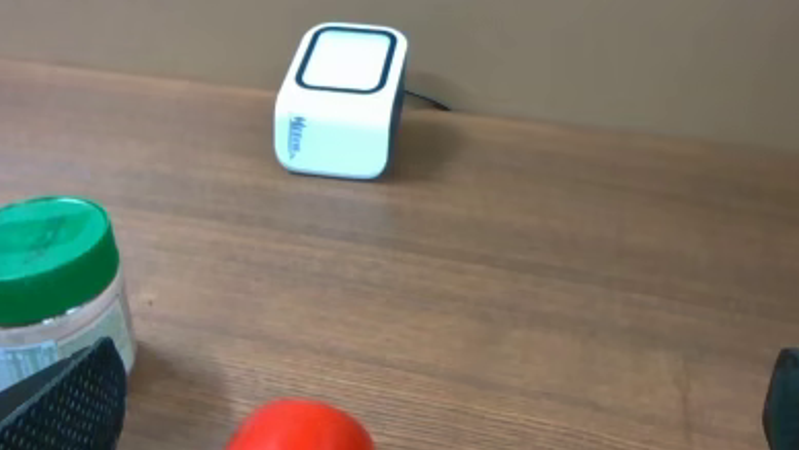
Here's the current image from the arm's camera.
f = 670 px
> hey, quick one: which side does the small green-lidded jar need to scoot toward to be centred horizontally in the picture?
right
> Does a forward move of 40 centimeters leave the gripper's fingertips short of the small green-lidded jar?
no
